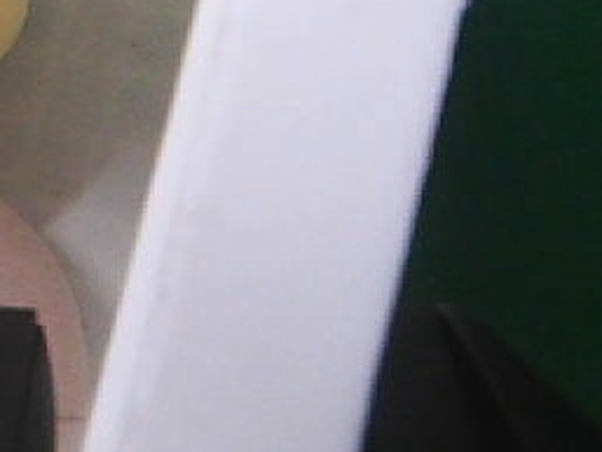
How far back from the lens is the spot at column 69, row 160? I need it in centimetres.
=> About 28.6 cm.
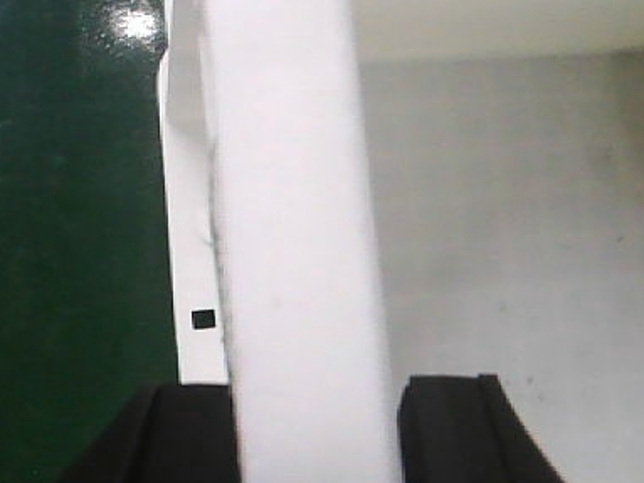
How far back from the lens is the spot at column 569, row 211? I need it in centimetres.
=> About 31.4 cm.
